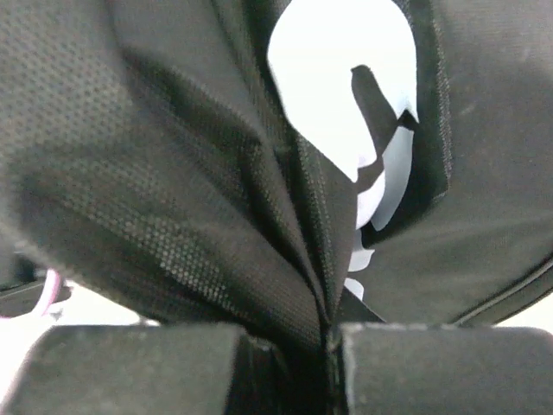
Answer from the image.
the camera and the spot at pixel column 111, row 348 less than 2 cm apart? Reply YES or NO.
NO.
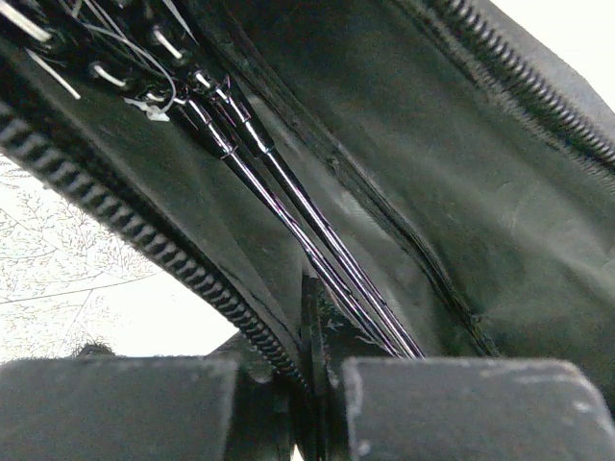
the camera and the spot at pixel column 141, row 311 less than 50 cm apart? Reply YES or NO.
YES.
